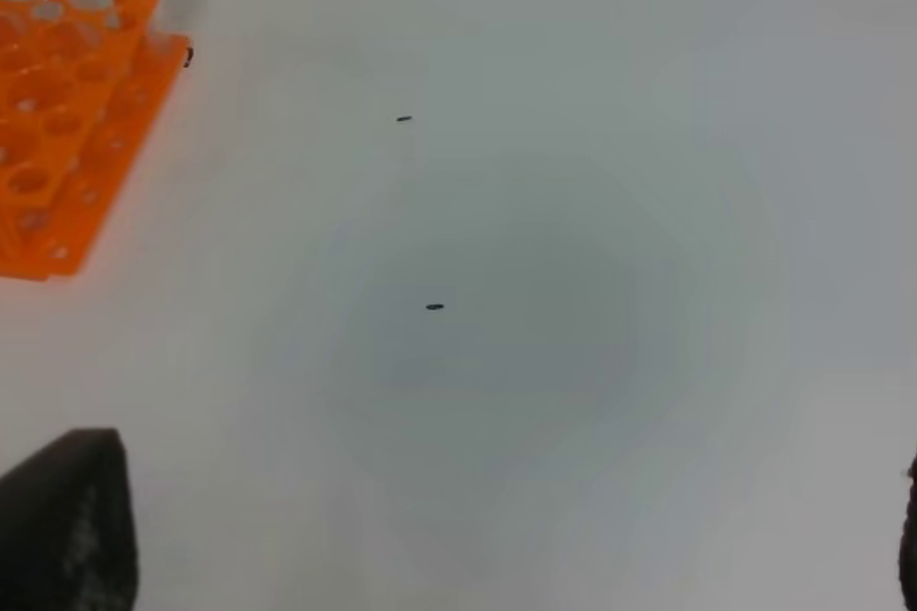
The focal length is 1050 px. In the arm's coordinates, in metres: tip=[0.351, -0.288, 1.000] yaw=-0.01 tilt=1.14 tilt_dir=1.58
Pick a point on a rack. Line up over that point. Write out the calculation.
Rack: pixel (18, 127)
Where the gripper would land: below the picture
Error right in the picture ≈ -0.193 m
Error up in the picture ≈ 0.271 m
Picture right, in the arm's axes = (cos(yaw), sin(yaw)) = (cos(-0.01), sin(-0.01)) = (1.000, -0.010)
Picture up, in the arm's axes = (-sin(yaw), cos(yaw)) = (0.010, 1.000)
Move = error right · picture right + error up · picture up = -0.193 · (1.000, -0.010) + 0.271 · (0.010, 1.000) = (-0.190, 0.273) m
Goal = tip + move = (0.351, -0.288) + (-0.190, 0.273) = (0.161, -0.015) m
Length of the move = √((-0.190)² + 0.273²) = 0.333 m
Lined up already (within 0.02 m)? 0.333 ≥ 0.02, so no
